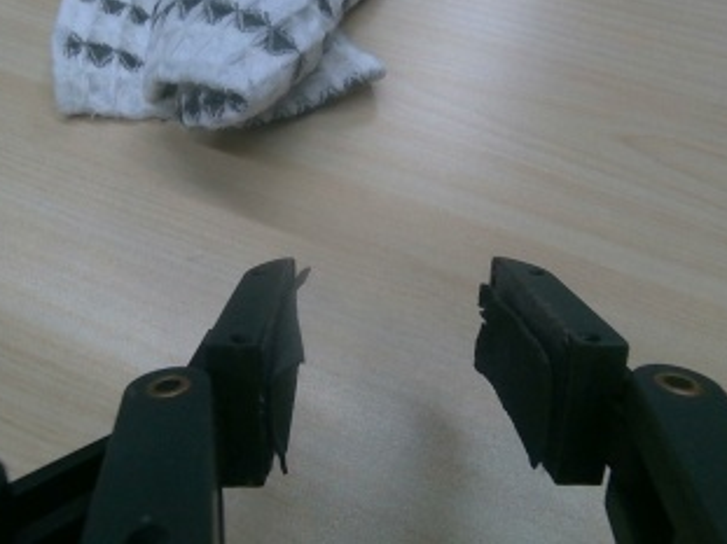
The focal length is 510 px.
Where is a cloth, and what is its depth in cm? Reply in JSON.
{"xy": [216, 57], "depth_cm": 14.3}
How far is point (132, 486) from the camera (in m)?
0.051
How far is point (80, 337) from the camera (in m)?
0.134
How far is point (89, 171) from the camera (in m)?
0.166
